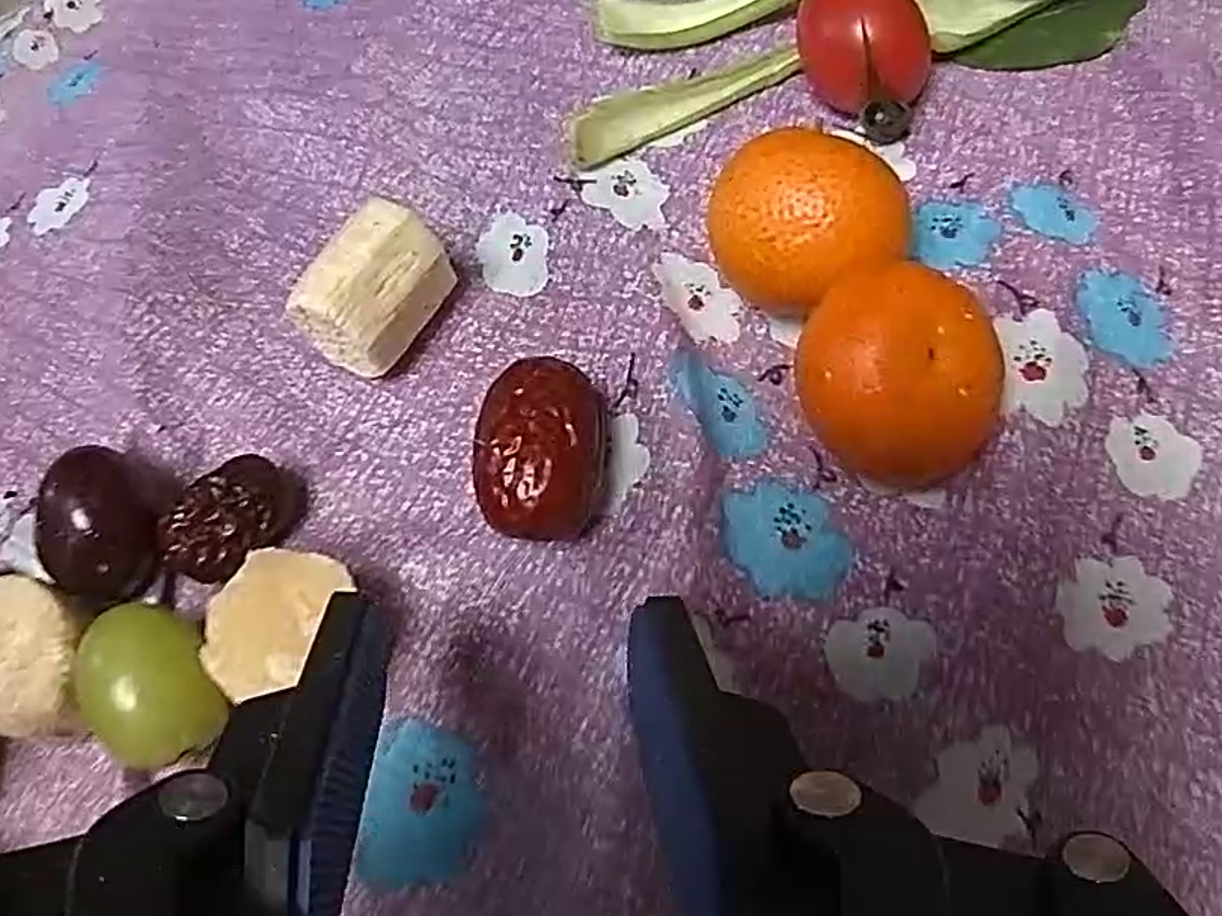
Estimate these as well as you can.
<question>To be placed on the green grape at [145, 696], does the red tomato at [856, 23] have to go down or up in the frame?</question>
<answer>down</answer>
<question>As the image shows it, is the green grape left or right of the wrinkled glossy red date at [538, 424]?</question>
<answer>left</answer>
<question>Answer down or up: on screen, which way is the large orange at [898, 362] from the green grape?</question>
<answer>up</answer>
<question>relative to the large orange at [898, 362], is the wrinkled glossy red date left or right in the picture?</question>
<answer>left</answer>
